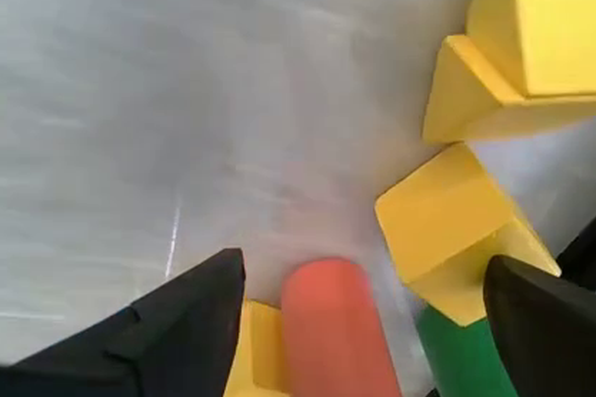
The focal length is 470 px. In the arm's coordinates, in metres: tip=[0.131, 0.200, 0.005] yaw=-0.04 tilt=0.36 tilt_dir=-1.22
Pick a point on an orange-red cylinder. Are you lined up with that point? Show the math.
Orange-red cylinder: at (332, 339)
Where the gripper would land: (358, 226)
Offset right in the picture ~ -0.009 m
Offset up in the picture ~ -0.016 m
Picture right, in the arm's axes = (cos(yaw), sin(yaw)) = (cos(-0.04), sin(-0.04)) = (0.999, -0.040)
Picture up, in the arm's axes = (-sin(yaw), cos(yaw)) = (0.040, 0.999)
Move = offset right * picture right + offset up * picture up = -0.009 * (0.999, -0.040) + (-0.016) * (0.040, 0.999) = (-0.010, -0.016) m
Goal = tip + move = (0.131, 0.200) + (-0.010, -0.016) = (0.121, 0.184) m
Distance to move = sqrt((-0.010)**2 + (-0.016)**2) = 0.019 m
Lined up (within 0.02 m)? 0.019 < 0.02, so yes
